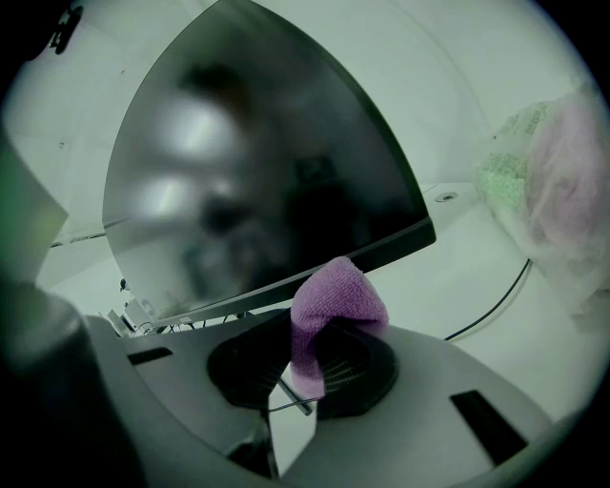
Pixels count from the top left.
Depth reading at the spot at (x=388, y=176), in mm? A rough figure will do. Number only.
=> 74
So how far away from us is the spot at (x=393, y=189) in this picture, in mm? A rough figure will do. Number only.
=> 75
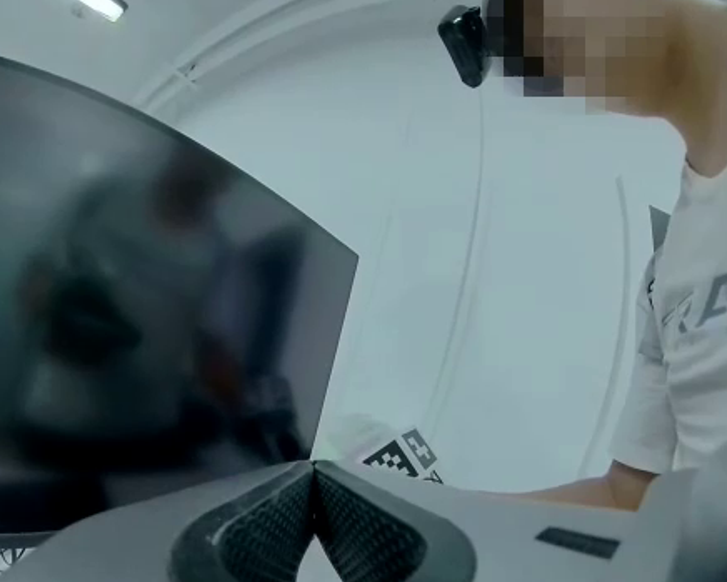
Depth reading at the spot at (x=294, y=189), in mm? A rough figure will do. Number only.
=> 1172
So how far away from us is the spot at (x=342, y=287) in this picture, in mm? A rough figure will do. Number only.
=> 369
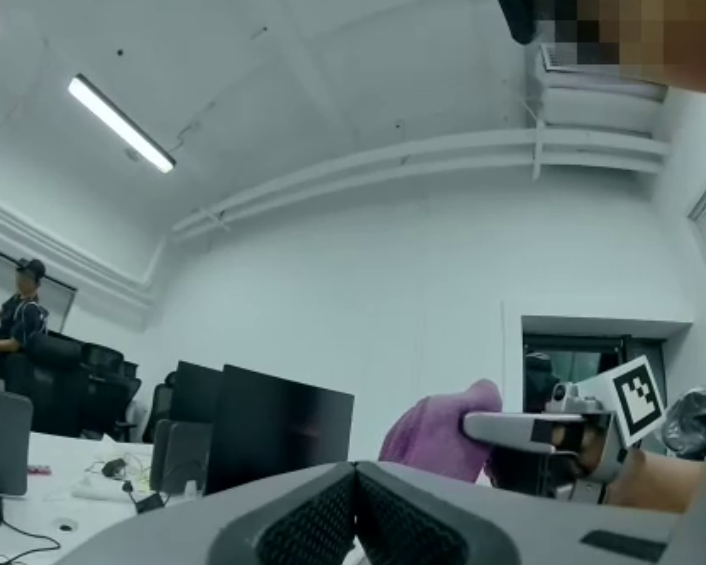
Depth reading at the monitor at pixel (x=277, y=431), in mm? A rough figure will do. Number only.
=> 658
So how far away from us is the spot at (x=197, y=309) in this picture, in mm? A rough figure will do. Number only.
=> 2703
